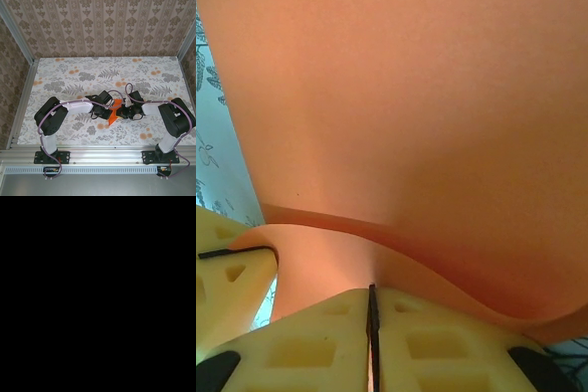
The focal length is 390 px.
Q1. For alignment with the sheet located at <426, 95>, how should the TCP move sideways and vertically in the tool frame? Reply in plain English.
A1. Just 0.3 inches to the right and 2.1 inches up.

